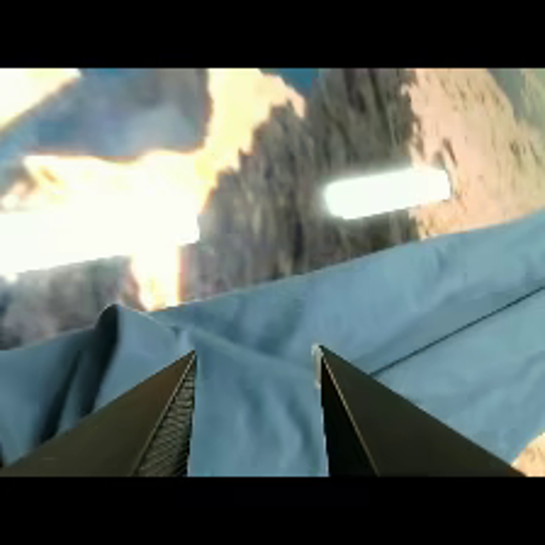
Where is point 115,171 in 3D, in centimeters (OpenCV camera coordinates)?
(-6.9, -5.5, 29.2)

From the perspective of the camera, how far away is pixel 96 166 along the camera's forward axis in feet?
0.937

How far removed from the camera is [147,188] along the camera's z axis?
301 mm

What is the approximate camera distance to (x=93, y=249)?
0.917ft

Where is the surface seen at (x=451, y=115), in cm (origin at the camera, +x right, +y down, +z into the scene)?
(16.3, -13.8, 48.3)

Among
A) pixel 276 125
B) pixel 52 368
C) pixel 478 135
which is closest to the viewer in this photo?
pixel 52 368

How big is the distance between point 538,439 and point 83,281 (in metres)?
0.414

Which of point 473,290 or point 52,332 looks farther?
point 473,290

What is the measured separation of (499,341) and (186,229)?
28.5 cm

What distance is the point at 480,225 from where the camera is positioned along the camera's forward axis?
0.487m

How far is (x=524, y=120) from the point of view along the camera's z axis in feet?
1.831

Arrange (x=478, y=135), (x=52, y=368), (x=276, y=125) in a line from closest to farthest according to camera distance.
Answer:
(x=52, y=368), (x=276, y=125), (x=478, y=135)

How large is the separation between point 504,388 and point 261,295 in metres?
0.246

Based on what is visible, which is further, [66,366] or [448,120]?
[448,120]

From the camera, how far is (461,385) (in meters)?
0.429

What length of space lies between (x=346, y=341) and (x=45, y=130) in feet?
0.690

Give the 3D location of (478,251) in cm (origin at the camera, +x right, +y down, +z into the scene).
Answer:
(17.7, -2.4, 46.2)

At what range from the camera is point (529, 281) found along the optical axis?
19.74 inches

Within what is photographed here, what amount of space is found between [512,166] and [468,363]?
20.7cm

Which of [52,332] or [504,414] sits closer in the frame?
[52,332]

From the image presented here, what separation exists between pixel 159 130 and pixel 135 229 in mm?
58

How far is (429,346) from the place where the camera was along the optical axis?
41.9 cm

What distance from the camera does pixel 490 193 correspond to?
1.653 feet
